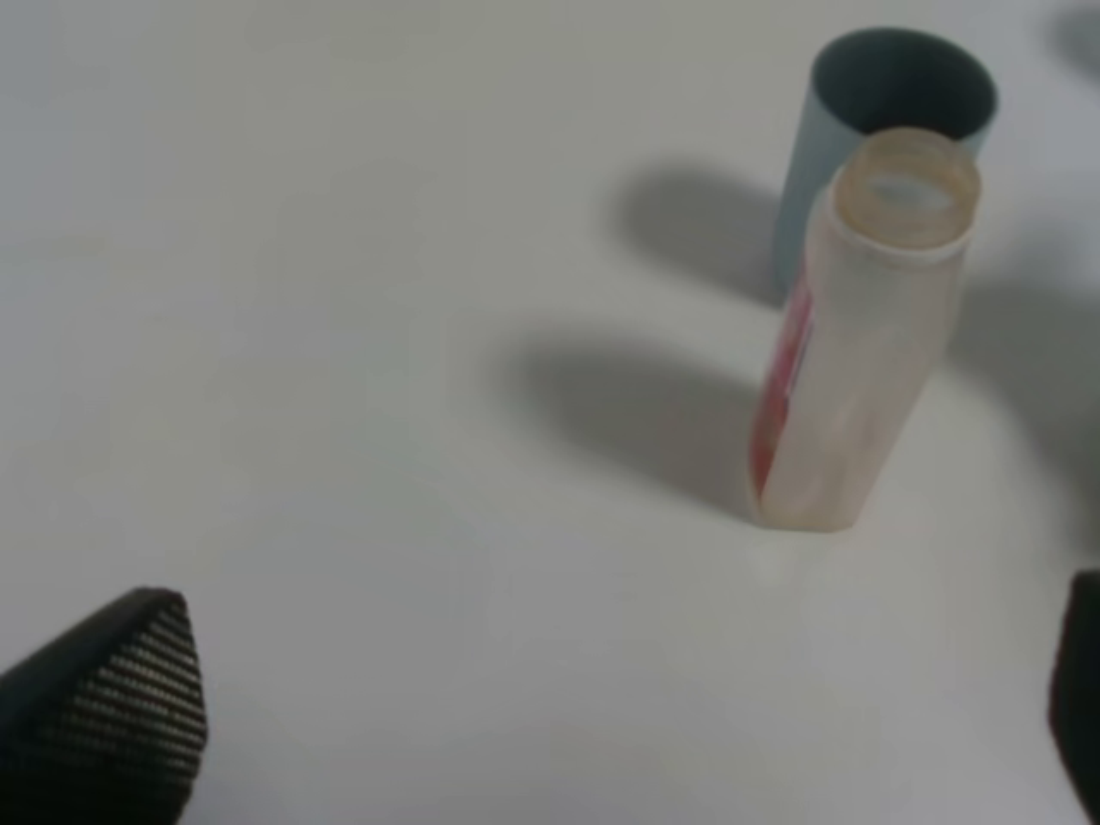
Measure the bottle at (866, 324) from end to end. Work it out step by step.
Actual span ~ 14.7 cm
Edge pixels: (811, 529), (920, 129)
Span in pixels = sqrt((920 - 811)**2 + (529 - 129)**2) = 415 px
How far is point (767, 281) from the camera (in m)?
0.47
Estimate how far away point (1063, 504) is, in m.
0.40
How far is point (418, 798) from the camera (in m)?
0.32
